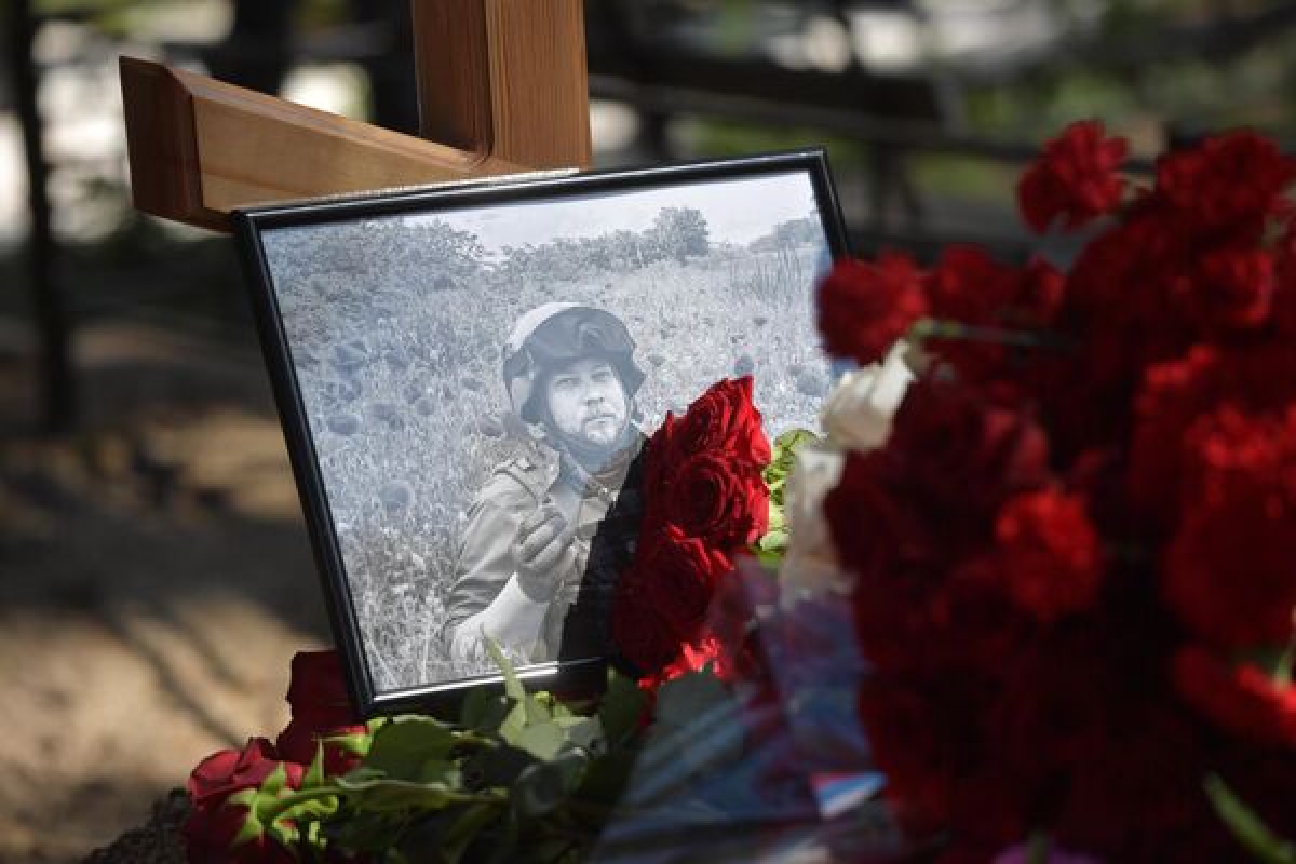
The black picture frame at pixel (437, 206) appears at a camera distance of 164 cm.
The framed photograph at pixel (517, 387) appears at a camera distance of 162 cm.
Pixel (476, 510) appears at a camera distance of 159 cm.
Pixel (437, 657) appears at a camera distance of 156 cm.
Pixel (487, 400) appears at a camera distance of 162 cm.
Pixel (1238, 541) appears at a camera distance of 114 cm.
